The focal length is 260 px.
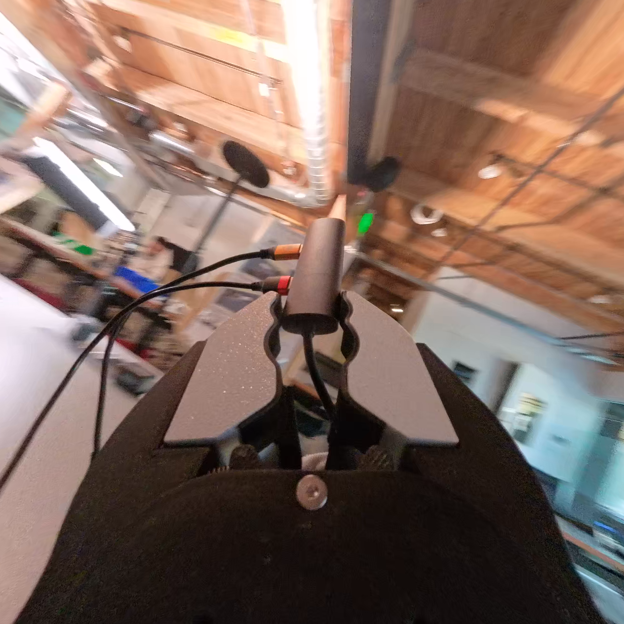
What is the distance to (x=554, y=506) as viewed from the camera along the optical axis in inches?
86.13

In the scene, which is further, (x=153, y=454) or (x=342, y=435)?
(x=342, y=435)

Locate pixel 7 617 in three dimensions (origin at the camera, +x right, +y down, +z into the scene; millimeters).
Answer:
(-237, 238, 204)

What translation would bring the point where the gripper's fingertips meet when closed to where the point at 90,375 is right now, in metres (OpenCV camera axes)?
(-0.498, 0.152, 0.444)

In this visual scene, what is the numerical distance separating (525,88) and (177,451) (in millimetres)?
2933

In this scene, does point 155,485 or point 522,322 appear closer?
point 155,485

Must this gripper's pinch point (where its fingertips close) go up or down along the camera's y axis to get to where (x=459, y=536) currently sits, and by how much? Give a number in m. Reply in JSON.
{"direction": "down", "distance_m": 0.046}

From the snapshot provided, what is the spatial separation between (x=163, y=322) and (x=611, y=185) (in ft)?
12.985

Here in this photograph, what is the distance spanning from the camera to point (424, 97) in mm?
2379

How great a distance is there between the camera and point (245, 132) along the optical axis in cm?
354.7

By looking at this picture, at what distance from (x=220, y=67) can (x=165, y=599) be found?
14.738 feet

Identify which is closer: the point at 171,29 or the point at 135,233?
the point at 135,233

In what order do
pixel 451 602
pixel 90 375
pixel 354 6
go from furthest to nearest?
pixel 354 6 > pixel 90 375 > pixel 451 602

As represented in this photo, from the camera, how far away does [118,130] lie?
434.8 centimetres

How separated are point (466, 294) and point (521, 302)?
2.895 ft

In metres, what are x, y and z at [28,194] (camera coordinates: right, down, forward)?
(-0.978, -0.405, 0.903)

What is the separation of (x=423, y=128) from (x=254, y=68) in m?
2.017

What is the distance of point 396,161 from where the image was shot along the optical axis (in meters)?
2.756

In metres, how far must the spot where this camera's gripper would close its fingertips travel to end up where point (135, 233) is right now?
1.019

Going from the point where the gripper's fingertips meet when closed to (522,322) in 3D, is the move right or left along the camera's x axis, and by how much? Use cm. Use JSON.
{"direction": "right", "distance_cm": 360.3}

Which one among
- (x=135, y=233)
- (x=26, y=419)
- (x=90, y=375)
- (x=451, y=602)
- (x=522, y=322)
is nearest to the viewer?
(x=451, y=602)

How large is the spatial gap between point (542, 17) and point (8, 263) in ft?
18.555

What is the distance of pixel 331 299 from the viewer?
0.134 m

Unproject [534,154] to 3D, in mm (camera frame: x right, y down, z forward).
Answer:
(2013, -1430, 2372)

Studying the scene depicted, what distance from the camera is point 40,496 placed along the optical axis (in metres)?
0.299

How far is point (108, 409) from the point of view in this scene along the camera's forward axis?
507 millimetres

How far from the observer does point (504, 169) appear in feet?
8.673
